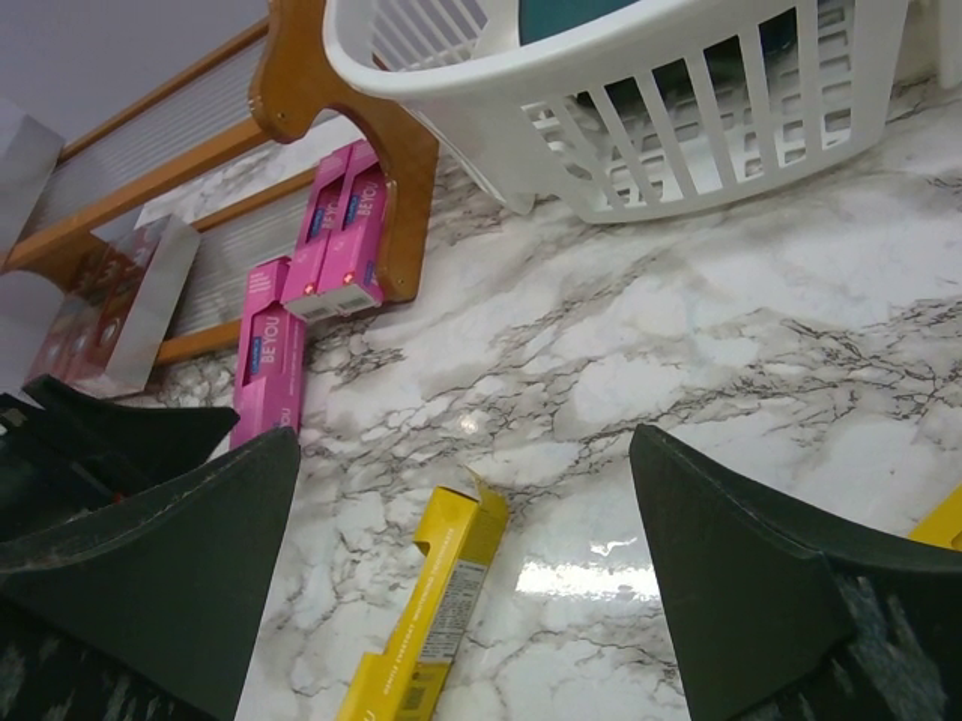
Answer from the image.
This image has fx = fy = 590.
Input: Gripper needs clearance from the pink carton @ (268, 376). Right or left?
Output: right
Input: In camera depth, does carrying the basket @ (532, 119) to the pink carton @ (268, 376) take it farther from the lens or closer to the lens?
Output: farther
Input: compared to the yellow carton @ (396, 687), is the pink carton @ (268, 376) farther from or closer to the camera?
Output: farther
Input: If the gripper stays put, must the basket @ (532, 119) move to the right to align with it?
Output: no
